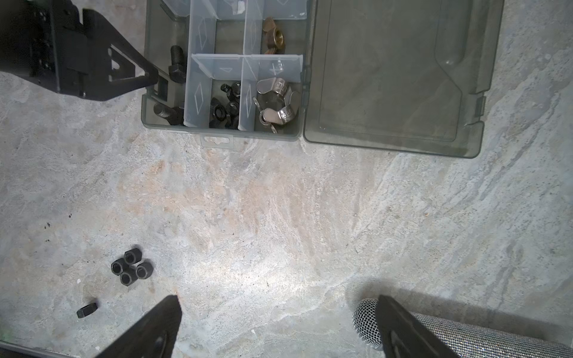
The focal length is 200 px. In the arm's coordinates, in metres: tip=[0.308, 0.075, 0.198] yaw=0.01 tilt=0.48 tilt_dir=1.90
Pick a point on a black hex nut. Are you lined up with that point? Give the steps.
Black hex nut: at (86, 310)
Spot straight below the gripper: (296, 228)
Offset right in the image ≈ -0.332 m
Offset up in the image ≈ -0.126 m
Image right, in the arm's axes = (cos(yaw), sin(yaw)) = (cos(0.01), sin(0.01)) = (1.000, 0.010)
Image up, in the arm's axes = (-sin(yaw), cos(yaw)) = (-0.010, 1.000)
Move = offset right · image right + offset up · image up = -0.332 · (1.000, 0.010) + (-0.126) · (-0.010, 1.000) = (-0.331, -0.129) m
Goal = tip + move = (0.308, 0.075) + (-0.331, -0.129) = (-0.023, -0.054) m
Length of the move = √((-0.331)² + (-0.129)²) = 0.355 m
Lined up (within 0.02 m)? 0.355 ≥ 0.02, so no
